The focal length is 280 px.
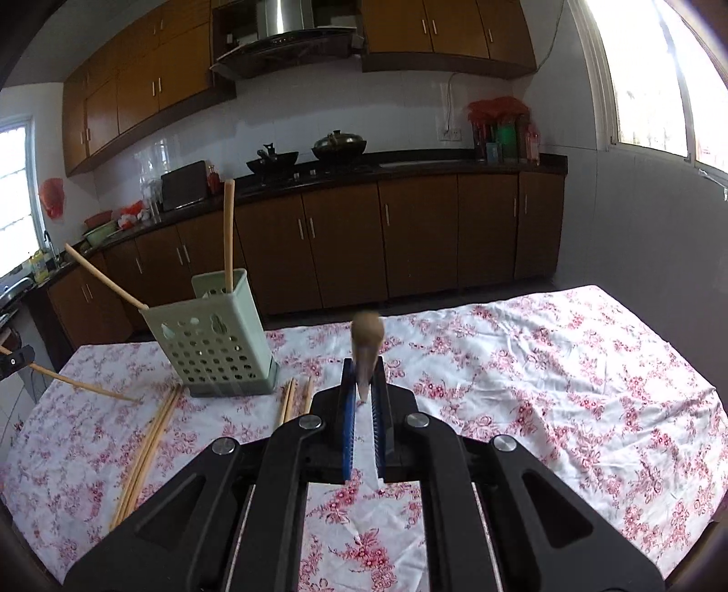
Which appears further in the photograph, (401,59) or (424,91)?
(424,91)

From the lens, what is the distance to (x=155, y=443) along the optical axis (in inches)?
9.24

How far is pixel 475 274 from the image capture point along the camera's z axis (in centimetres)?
155.9

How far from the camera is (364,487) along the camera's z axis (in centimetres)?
20.3

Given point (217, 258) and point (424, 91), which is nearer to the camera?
point (217, 258)

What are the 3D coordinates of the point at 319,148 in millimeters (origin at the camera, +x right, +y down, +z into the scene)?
(-244, -817, 1393)

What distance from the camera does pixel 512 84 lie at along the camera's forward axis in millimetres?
1454

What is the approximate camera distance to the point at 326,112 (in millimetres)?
1576

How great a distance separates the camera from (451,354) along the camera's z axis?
0.35 meters

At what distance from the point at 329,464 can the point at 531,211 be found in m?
1.73

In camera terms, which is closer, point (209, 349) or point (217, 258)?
point (209, 349)

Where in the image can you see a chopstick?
(366, 342)

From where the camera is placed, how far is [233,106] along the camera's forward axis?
1480 millimetres

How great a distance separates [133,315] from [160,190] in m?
0.96

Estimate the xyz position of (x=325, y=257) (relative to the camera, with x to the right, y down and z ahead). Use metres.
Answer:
(-0.200, -0.200, 1.463)

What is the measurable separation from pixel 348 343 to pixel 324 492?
0.722 ft

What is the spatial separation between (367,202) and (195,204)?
1.14m

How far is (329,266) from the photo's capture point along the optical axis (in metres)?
1.49
